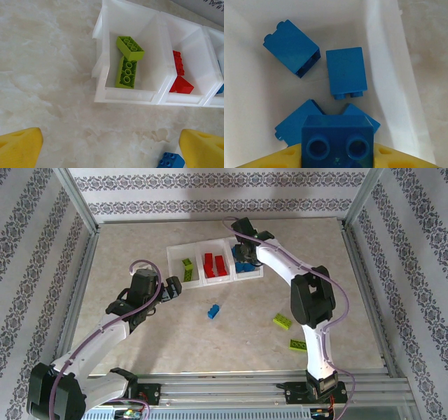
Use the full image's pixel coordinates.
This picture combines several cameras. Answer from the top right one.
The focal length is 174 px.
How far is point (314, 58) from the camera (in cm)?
17.0
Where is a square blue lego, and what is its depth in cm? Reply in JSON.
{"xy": [337, 132], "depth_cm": 7.6}
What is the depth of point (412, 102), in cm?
10.5
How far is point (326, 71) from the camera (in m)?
0.181
